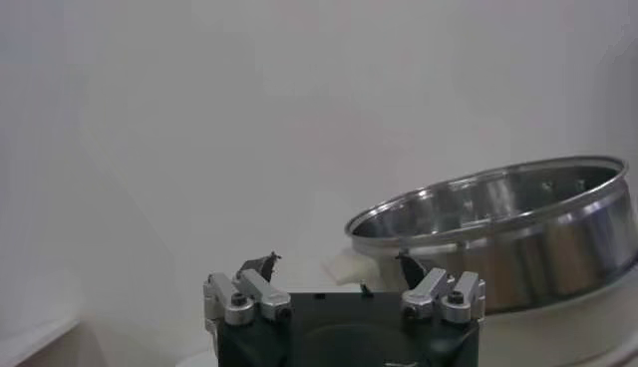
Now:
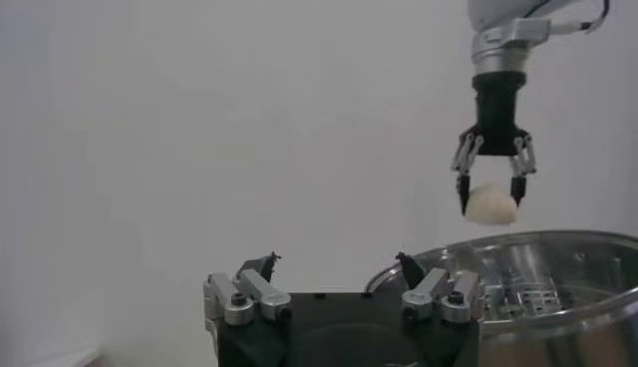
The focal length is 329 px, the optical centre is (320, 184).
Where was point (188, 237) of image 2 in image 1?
[162, 199]
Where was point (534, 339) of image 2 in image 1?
[504, 242]
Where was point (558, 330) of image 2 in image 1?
[525, 231]
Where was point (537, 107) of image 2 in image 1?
[509, 54]
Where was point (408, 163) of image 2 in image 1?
[383, 114]
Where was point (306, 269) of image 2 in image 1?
[285, 226]
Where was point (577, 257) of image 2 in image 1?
[545, 186]
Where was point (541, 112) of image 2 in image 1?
[513, 59]
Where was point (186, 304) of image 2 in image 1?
[165, 267]
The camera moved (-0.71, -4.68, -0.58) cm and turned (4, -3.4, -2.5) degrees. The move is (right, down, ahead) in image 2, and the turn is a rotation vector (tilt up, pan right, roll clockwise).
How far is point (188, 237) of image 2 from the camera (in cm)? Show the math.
Match in image 1: (162, 199)
Lens distortion: small
With the camera's turn undone = (162, 199) rotated by (-4, 3.4, 2.5) degrees = (184, 215)
Shift in y = 215 − 237 = -22 px
Pixels from centre = 215 − 184 = 31 px
Depth = (focal length × move down − pixels from centre × move ahead) ÷ shift = (329 × (-4.68) − 31 × (-0.58)) ÷ (-22) = (-1539.72 − (-17.98)) ÷ (-22) = -1521.74 ÷ (-22) = 69.2 cm
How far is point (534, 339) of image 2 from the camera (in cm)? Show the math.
Match in image 1: (504, 242)
Lens distortion: small
With the camera's turn undone = (504, 242) rotated by (-4, 3.4, 2.5) degrees = (530, 277)
Shift in y = 277 − 339 = -62 px
Pixels from centre = 277 − 184 = 93 px
Depth = (focal length × move down − pixels from centre × move ahead) ÷ shift = (329 × (-4.68) − 93 × (-0.58)) ÷ (-62) = (-1539.72 − (-53.94)) ÷ (-62) = -1485.78 ÷ (-62) = 24.0 cm
